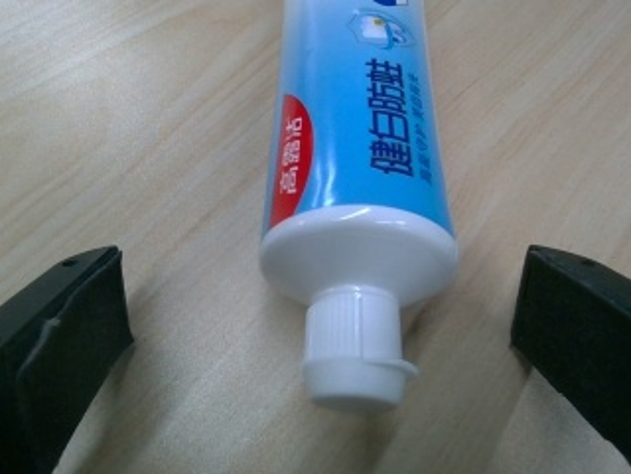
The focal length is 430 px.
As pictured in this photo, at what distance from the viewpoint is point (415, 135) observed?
0.09 metres

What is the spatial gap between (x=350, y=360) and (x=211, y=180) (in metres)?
0.07

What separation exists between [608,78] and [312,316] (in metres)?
0.14

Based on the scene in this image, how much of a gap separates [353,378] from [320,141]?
0.04m

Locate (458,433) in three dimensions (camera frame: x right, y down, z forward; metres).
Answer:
(0.031, 0.043, 0.095)

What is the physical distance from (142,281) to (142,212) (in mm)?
20

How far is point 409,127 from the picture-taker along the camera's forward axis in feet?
0.28

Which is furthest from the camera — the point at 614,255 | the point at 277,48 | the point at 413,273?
the point at 277,48

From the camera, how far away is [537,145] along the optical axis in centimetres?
13.5

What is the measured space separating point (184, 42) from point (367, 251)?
0.11 m

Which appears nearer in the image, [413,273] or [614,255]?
[413,273]

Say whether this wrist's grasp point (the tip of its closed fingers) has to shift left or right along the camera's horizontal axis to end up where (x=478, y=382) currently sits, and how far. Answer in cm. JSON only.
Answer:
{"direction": "right", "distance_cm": 3.7}

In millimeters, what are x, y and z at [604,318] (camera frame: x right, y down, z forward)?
(44, 13, 70)

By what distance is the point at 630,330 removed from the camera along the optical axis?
0.07 m

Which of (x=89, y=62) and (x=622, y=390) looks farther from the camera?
(x=89, y=62)

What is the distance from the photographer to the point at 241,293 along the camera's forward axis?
4.15 inches

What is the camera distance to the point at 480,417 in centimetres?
9.7

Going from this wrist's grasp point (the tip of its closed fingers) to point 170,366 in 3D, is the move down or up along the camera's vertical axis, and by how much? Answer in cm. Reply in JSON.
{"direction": "down", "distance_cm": 2.2}

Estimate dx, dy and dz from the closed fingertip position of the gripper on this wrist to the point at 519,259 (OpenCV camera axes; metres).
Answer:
(0.053, -0.002, 0.002)

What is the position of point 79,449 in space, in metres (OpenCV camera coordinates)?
(-0.050, 0.045, 0.086)

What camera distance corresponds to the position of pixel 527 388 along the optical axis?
0.333 ft

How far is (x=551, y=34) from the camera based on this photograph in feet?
0.52

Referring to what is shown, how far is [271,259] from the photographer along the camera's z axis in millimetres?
81

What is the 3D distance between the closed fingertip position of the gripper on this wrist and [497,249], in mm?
48

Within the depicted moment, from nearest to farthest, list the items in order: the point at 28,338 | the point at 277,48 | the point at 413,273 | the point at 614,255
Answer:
the point at 28,338
the point at 413,273
the point at 614,255
the point at 277,48

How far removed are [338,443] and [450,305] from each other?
4.3cm

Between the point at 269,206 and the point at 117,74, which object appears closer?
the point at 269,206
